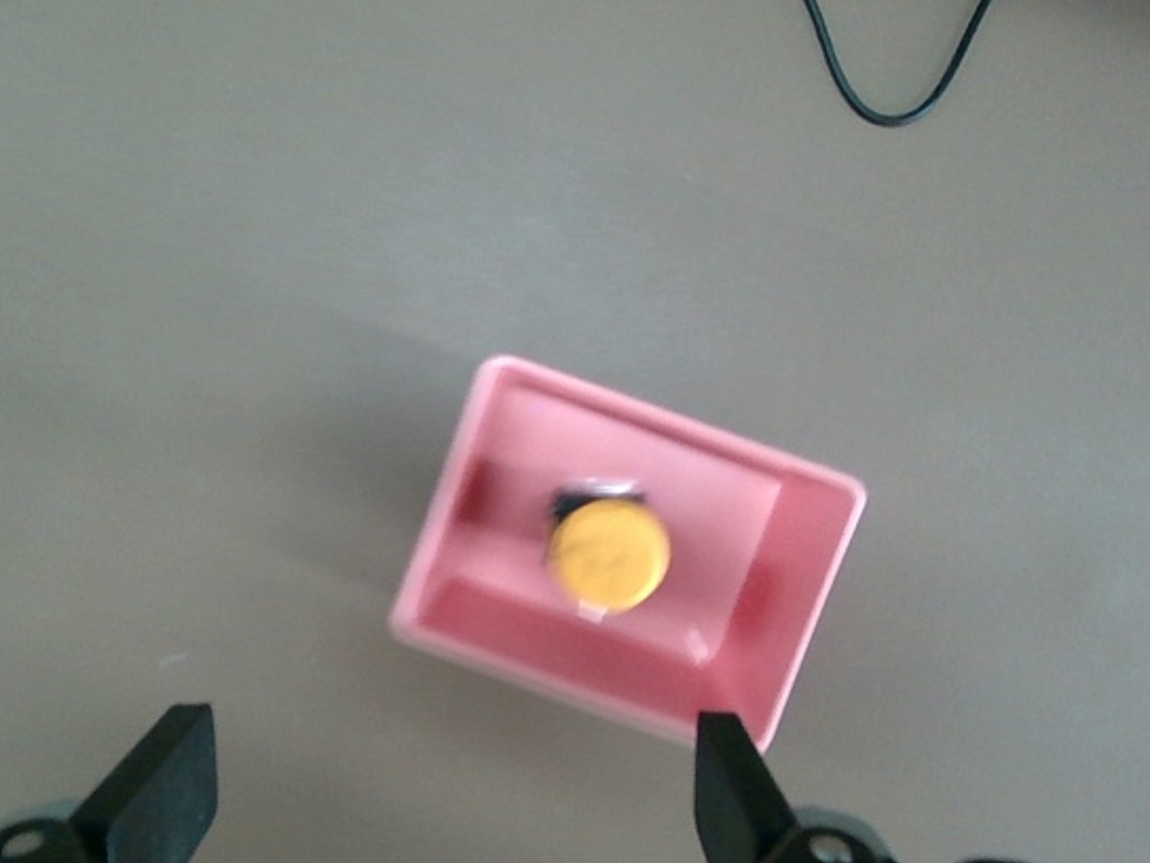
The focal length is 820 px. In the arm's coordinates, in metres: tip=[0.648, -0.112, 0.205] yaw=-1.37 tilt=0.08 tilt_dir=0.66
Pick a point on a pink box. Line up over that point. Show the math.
Pink box: at (757, 519)
Going straight down, the gripper lands at: (505, 545)
Gap right in the picture ≈ 0.112 m
Gap up in the picture ≈ 0.011 m
Picture right, in the arm's axes = (cos(yaw), sin(yaw)) = (cos(-1.37), sin(-1.37)) = (0.199, -0.980)
Picture up, in the arm's axes = (-sin(yaw), cos(yaw)) = (0.980, 0.199)
Move = gap right × picture right + gap up × picture up = 0.112 × (0.199, -0.980) + 0.011 × (0.980, 0.199) = (0.033, -0.108) m
Goal = tip + move = (0.648, -0.112) + (0.033, -0.108) = (0.681, -0.220) m
Distance to move = √(0.033² + (-0.108)²) = 0.113 m
Lined up to begin with (within 0.02 m)? 0.113 ≥ 0.02, so no
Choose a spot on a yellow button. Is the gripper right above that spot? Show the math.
Yellow button: at (611, 546)
Going straight down, the gripper lands at: (505, 545)
Gap right in the picture ≈ 0.040 m
Gap up in the picture ≈ 0.015 m
Picture right, in the arm's axes = (cos(yaw), sin(yaw)) = (cos(-1.37), sin(-1.37)) = (0.199, -0.980)
Picture up, in the arm's axes = (-sin(yaw), cos(yaw)) = (0.980, 0.199)
Move = gap right × picture right + gap up × picture up = 0.040 × (0.199, -0.980) + 0.015 × (0.980, 0.199) = (0.023, -0.036) m
Goal = tip + move = (0.648, -0.112) + (0.023, -0.036) = (0.671, -0.148) m
Distance to move = √(0.023² + (-0.036)²) = 0.043 m
Lined up (within 0.02 m)? 0.043 ≥ 0.02, so no
